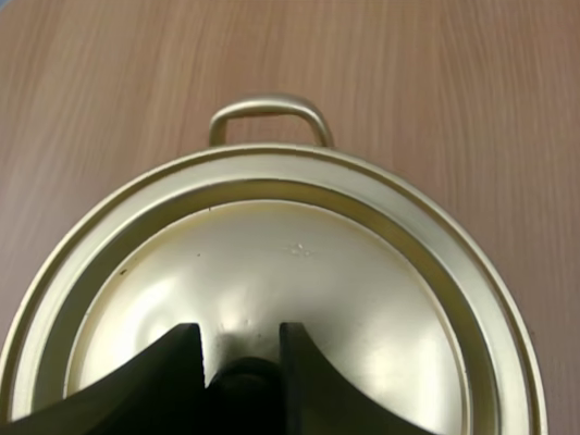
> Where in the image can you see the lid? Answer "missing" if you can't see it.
(301,278)
